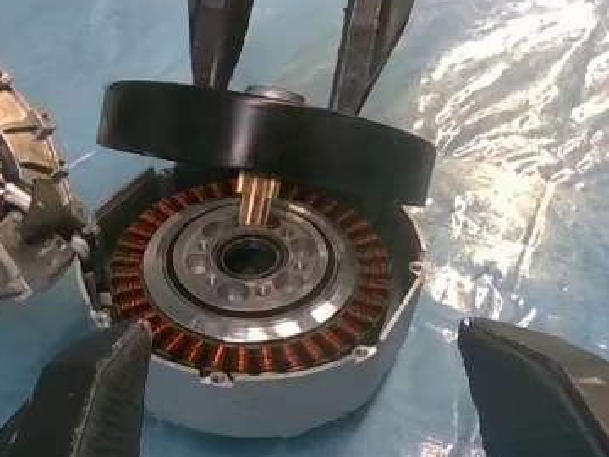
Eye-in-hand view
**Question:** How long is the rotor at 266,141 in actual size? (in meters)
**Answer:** 0.082 meters

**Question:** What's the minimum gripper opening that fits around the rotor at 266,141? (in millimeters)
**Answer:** 15 millimeters

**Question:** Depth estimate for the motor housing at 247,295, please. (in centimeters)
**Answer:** 17.2 centimeters

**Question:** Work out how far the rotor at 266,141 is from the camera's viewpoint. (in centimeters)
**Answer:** 14.1 centimeters

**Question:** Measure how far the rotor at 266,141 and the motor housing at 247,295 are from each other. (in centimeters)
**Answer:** 4.6 centimeters

